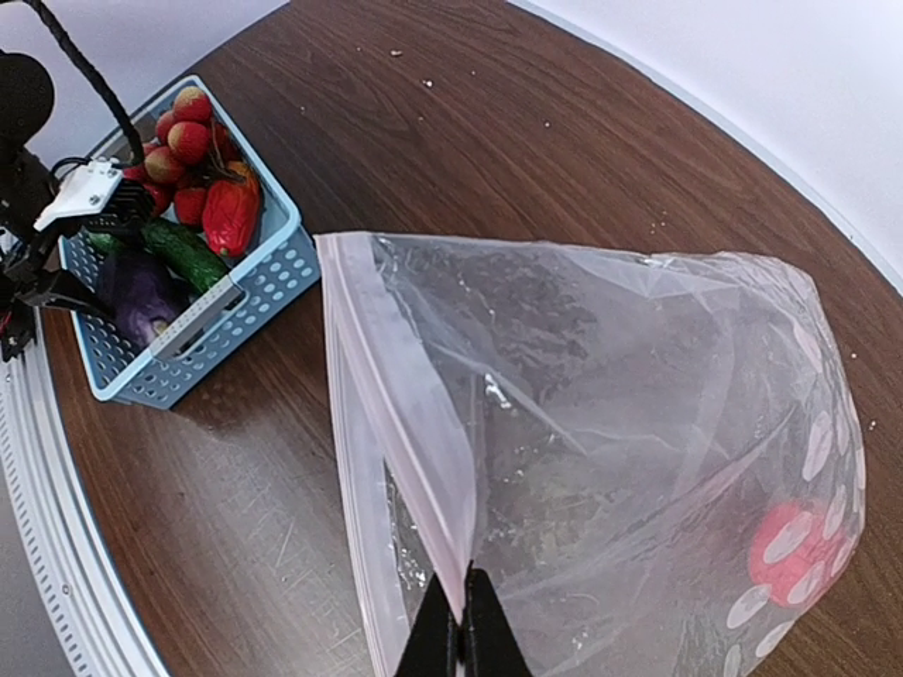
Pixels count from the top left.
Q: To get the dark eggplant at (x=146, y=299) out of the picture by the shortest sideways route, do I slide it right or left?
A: left
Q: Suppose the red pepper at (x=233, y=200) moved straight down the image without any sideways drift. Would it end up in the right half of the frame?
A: no
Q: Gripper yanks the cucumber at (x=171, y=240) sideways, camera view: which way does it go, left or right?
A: right
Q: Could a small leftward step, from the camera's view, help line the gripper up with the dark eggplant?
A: yes
